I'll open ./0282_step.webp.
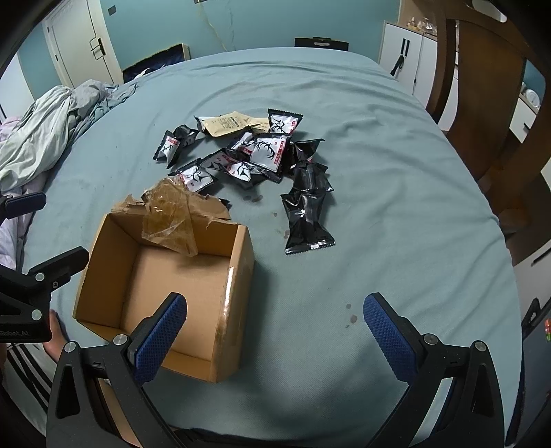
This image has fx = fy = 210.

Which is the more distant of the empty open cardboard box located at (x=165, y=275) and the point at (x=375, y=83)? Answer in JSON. {"result": "point at (x=375, y=83)"}
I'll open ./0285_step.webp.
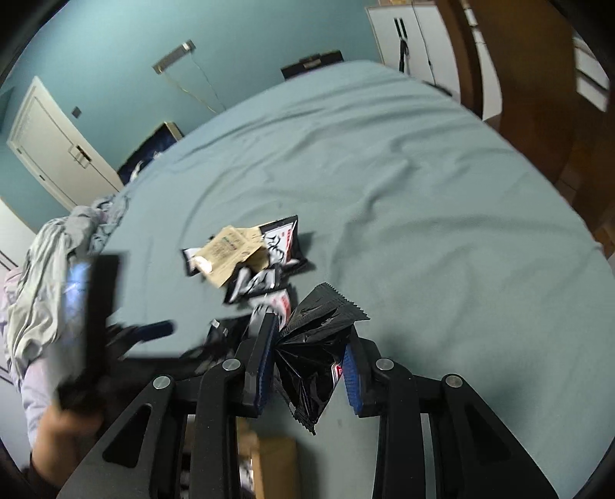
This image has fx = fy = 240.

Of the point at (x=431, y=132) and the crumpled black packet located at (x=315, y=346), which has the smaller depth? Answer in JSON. {"result": "crumpled black packet located at (x=315, y=346)"}
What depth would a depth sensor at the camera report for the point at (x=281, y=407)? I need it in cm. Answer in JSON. {"result_cm": 19.2}
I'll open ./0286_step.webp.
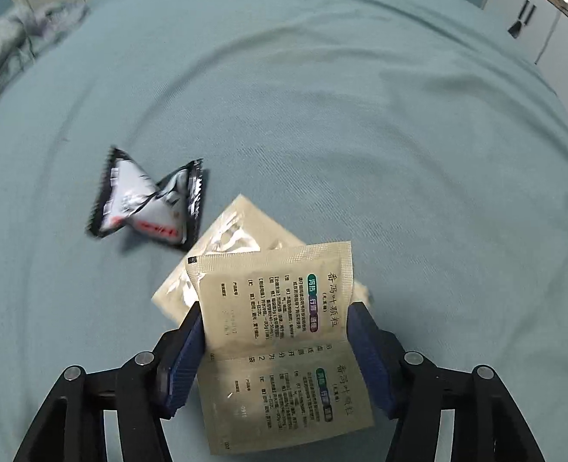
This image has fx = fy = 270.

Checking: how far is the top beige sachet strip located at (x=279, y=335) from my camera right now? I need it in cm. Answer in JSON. {"result_cm": 10.3}
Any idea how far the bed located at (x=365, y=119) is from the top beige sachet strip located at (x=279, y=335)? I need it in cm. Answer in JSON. {"result_cm": 12.6}
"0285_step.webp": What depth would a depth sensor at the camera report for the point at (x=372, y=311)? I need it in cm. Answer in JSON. {"result_cm": 20.9}
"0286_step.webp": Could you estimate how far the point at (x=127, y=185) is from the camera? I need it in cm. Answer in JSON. {"result_cm": 11.6}
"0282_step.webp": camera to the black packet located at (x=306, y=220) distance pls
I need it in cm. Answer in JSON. {"result_cm": 23.0}
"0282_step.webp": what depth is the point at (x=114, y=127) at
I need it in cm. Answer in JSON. {"result_cm": 42.7}
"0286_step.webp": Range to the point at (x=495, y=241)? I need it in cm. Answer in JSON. {"result_cm": 12.2}
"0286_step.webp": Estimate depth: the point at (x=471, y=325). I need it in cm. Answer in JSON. {"result_cm": 10.9}
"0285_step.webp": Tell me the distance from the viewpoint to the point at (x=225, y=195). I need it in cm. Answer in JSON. {"result_cm": 40.5}
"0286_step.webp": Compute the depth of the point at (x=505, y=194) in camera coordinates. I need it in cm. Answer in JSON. {"result_cm": 12.9}
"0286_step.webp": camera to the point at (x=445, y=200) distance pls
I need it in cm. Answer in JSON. {"result_cm": 13.0}
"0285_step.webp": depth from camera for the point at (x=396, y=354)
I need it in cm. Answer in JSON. {"result_cm": 18.2}
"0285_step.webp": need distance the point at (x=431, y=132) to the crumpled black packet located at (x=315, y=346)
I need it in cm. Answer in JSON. {"result_cm": 36.4}
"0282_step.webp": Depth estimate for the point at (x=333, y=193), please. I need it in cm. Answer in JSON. {"result_cm": 25.8}
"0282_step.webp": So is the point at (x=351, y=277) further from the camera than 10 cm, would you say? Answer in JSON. {"result": true}
